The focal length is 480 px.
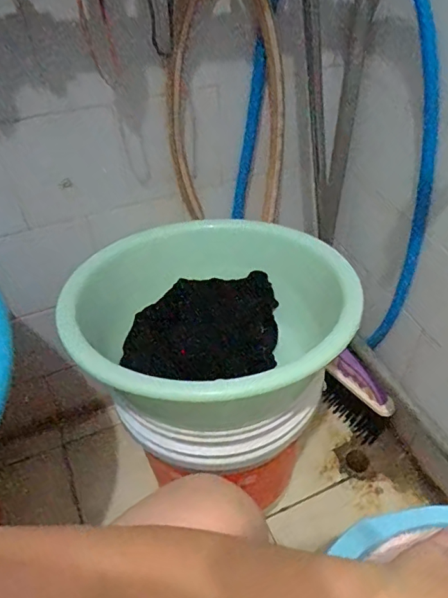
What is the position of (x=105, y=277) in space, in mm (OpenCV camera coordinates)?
(-163, -29, 677)

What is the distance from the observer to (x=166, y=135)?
688 mm

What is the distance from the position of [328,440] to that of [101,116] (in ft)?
2.318

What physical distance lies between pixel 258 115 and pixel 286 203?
152 millimetres

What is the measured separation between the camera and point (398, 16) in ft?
2.118

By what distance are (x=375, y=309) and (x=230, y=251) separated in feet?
0.958

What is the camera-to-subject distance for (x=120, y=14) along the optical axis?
537 mm

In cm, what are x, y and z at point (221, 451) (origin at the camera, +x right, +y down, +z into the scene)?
(-0.3, 18.7, 57.5)

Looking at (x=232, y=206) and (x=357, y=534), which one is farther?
(x=232, y=206)

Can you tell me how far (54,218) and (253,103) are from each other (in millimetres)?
339

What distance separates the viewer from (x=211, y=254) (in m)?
0.734

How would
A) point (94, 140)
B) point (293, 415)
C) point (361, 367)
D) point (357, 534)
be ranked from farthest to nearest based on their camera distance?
point (361, 367) > point (94, 140) > point (293, 415) > point (357, 534)

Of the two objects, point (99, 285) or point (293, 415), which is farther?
point (99, 285)

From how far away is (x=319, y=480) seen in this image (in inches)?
34.98

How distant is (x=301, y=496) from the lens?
870 millimetres

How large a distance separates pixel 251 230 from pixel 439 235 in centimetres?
27.2

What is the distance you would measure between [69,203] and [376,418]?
0.684 metres

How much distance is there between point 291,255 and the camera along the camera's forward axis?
29.31 inches

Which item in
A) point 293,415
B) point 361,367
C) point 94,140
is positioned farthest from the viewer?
point 361,367

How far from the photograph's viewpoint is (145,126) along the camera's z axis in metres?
0.663

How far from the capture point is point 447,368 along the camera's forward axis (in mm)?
719

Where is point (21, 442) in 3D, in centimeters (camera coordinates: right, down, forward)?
(-38.2, 27.3, 91.8)

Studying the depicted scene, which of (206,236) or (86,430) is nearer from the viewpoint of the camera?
(206,236)
